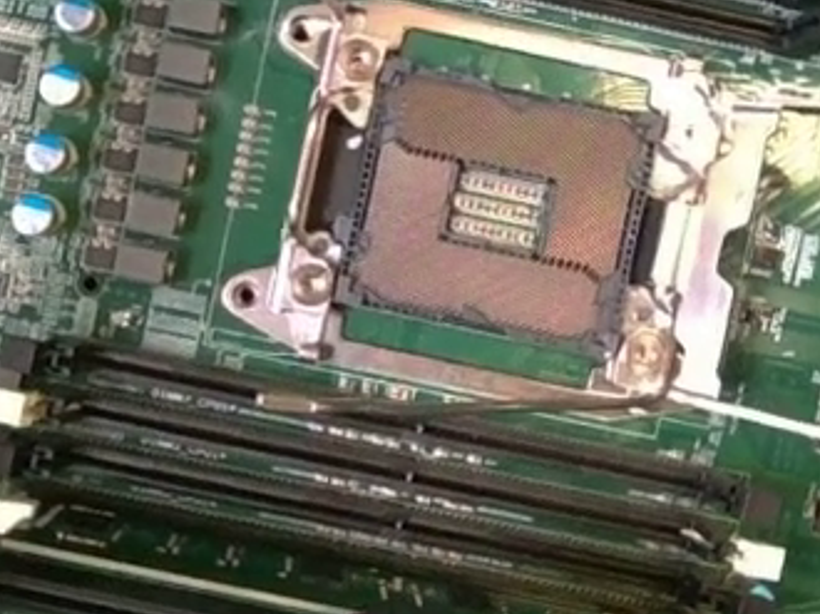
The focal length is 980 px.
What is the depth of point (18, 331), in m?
0.204
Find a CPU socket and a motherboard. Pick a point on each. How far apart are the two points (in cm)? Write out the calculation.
CPU socket: pixel (463, 205), depth ~ 20.3 cm
Motherboard: pixel (607, 287), depth ~ 20.2 cm
Difference in the image plane ~ 3.4 cm
Depth difference = 20.3 - 20.2 = 0.1 cm
Straight-line distance = sqrt(difference in the image plane**2 + depth difference**2) = sqrt(3.4**2 + 0.1**2) = 3.4 cm
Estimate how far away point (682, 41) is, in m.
0.204
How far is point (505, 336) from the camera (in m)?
0.203
